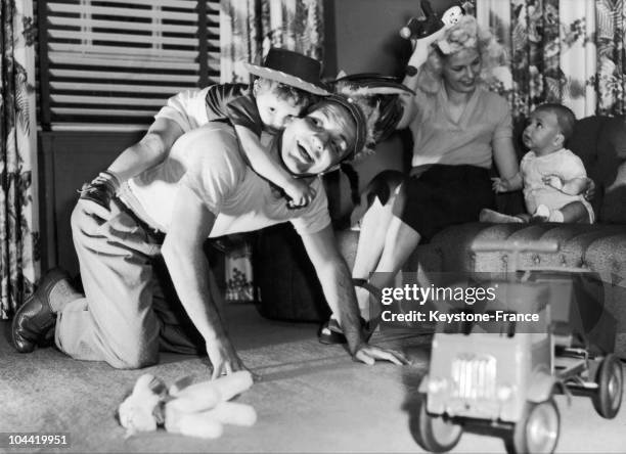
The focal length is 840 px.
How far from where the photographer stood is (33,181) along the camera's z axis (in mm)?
3539

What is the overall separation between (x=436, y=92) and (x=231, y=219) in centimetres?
124

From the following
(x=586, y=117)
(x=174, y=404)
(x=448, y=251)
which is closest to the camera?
(x=174, y=404)

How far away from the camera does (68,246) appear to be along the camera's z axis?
12.0ft

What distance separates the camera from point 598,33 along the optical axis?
369cm

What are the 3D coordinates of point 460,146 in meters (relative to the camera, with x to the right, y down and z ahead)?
(0.54, -0.30, 3.10)

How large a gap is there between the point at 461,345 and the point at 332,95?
897 millimetres

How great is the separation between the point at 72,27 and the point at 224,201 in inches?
75.6

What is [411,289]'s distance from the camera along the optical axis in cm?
295

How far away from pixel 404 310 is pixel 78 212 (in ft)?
4.09

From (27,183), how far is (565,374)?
2559 millimetres

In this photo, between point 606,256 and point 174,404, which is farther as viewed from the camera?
point 606,256

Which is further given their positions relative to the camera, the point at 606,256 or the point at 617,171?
the point at 617,171

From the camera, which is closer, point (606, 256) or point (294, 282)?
point (606, 256)

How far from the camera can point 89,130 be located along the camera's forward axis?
12.1 ft

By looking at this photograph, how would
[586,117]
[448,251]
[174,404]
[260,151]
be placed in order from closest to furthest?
[174,404]
[260,151]
[448,251]
[586,117]

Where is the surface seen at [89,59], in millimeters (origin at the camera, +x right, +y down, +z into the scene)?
(-978, -732, 3688)

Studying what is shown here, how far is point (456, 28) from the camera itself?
305 cm

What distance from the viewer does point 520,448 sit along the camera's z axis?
1425 mm

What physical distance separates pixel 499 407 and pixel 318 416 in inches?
20.0

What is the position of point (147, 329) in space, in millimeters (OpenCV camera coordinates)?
(-468, 291, 2387)

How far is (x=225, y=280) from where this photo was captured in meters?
3.90

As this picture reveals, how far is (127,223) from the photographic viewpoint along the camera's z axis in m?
2.39
